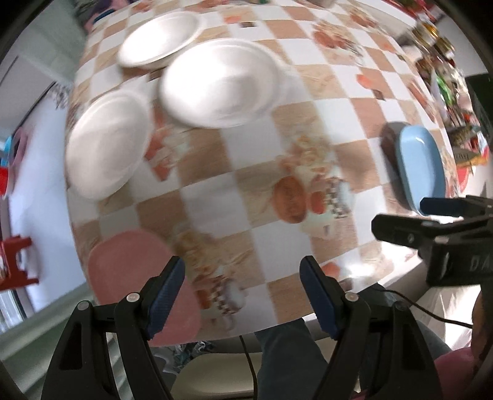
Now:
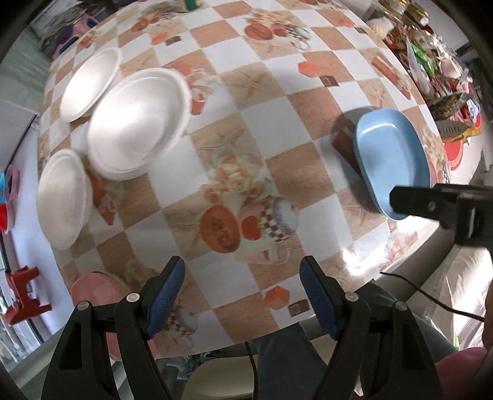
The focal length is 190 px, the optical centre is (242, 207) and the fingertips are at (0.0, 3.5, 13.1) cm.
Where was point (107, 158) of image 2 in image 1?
[187, 105]
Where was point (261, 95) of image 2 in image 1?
[330, 92]
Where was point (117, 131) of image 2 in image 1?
[203, 83]
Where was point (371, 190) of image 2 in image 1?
[406, 189]
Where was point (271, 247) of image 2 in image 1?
[331, 223]
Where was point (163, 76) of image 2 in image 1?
[254, 49]
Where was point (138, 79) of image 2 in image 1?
[227, 45]
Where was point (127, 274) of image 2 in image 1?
[171, 239]
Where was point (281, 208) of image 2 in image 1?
[342, 189]
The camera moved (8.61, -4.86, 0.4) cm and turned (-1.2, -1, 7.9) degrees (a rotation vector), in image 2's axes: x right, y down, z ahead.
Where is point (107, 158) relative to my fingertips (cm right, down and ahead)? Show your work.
In image 1: (187, 105)
Lens distortion: too large to triangulate
Estimated depth ≈ 18.8 cm
Right of the camera ≈ -17.0 cm
Down from the camera ≈ -6.3 cm
Offset = (right, down, depth) − fingertips = (-17.0, -6.3, 18.8) − (0.0, 3.5, 13.1) = (-17.0, -9.8, 5.7) cm
Is that point where the fingertips would close? no
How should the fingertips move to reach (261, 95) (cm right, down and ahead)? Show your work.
In image 1: (330, 92)
Lens distortion: too large to triangulate
Estimated depth ≈ 21.6 cm
Right of the camera ≈ 2.5 cm
Down from the camera ≈ -14.7 cm
Offset = (right, down, depth) − fingertips = (2.5, -14.7, 21.6) − (0.0, 3.5, 13.1) = (2.5, -18.2, 8.5) cm
Is that point where the fingertips would close? no
